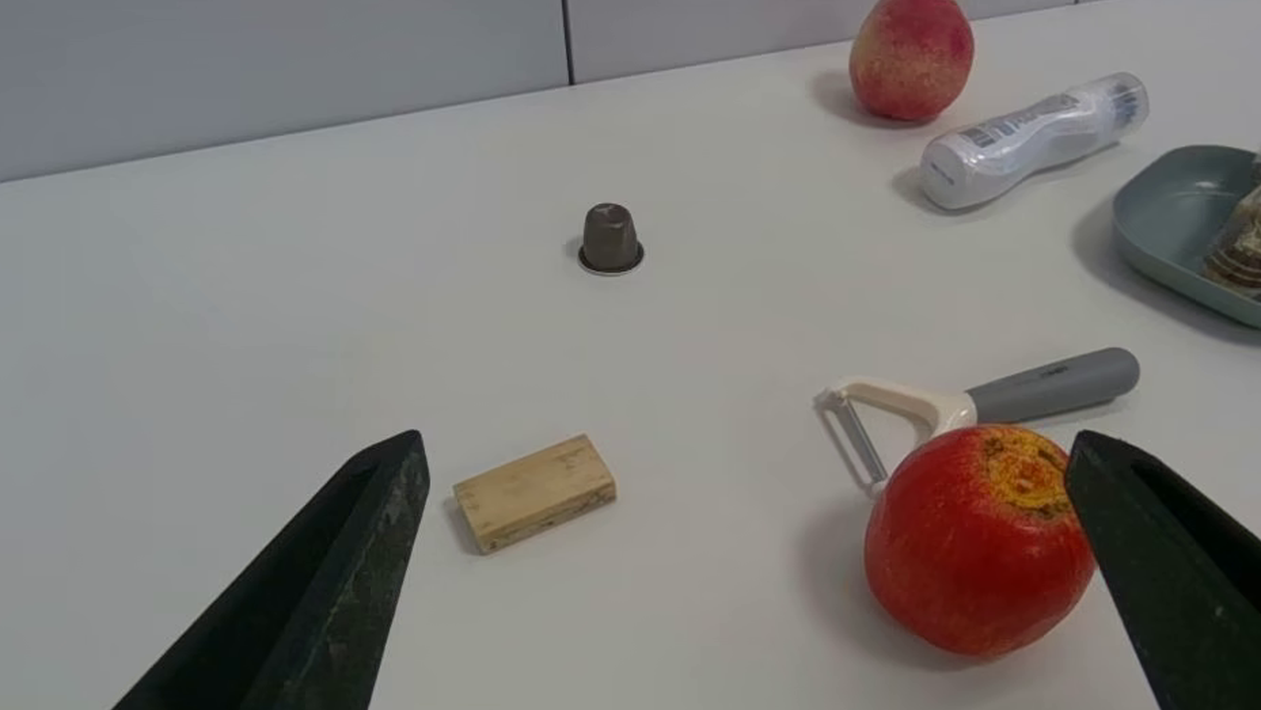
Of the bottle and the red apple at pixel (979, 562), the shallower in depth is the red apple.
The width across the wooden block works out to 0.032 meters.
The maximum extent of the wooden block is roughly 0.060 meters.
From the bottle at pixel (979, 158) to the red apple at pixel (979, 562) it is 0.287 meters.
